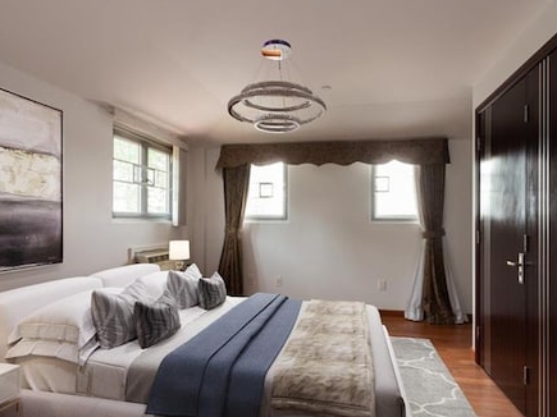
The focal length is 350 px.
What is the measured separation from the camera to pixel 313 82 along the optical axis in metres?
3.45

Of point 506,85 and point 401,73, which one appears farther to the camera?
point 401,73

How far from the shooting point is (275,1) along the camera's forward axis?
215cm

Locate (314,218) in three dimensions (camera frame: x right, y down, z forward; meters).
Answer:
(0.54, 0.15, 5.14)

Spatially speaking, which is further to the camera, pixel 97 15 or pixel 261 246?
pixel 261 246

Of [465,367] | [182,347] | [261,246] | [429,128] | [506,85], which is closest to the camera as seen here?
[182,347]

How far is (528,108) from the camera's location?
7.55 feet

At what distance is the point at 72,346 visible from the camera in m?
2.10

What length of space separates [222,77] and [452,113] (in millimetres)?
2783

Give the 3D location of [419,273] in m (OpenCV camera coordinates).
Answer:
(1.97, 0.90, 4.74)

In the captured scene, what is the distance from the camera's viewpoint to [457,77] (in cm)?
328

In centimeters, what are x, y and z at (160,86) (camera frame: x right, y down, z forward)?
(-116, -121, 352)

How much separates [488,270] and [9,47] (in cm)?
402

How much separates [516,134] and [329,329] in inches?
77.2

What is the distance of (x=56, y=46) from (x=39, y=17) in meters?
0.29

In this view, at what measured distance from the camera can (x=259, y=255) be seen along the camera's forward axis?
17.4 ft

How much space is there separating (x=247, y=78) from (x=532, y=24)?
7.46 ft

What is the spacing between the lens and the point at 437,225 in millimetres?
4695

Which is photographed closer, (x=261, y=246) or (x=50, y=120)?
(x=50, y=120)

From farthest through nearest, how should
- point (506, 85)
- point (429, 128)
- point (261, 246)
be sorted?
point (261, 246) > point (429, 128) > point (506, 85)

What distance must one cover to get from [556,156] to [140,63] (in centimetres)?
316

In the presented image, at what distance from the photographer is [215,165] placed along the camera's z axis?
543 cm

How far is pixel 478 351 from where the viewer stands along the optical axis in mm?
3184
